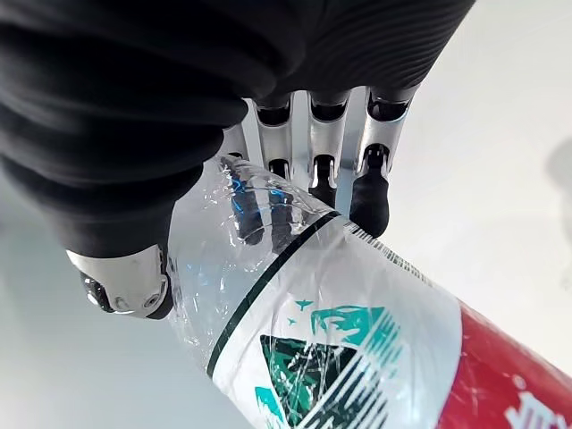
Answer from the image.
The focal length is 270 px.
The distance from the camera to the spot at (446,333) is 7.1 cm.
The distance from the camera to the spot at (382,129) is 13.4 cm.
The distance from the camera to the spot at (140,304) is 8.8 cm.
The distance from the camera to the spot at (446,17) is 6.2 cm.
